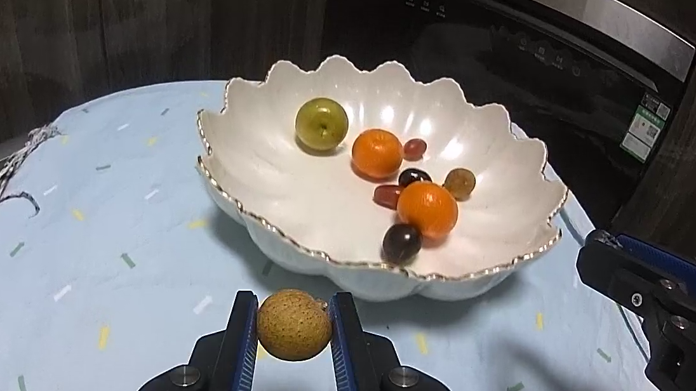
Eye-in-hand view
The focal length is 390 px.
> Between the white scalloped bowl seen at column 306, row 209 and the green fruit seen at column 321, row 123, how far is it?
3.3 inches
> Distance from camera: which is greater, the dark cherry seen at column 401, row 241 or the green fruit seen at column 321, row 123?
the green fruit
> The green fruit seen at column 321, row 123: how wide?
1.9 inches
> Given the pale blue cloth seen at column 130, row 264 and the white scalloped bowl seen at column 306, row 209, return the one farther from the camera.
the white scalloped bowl
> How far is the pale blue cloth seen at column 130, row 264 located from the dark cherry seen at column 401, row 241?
7.3 inches
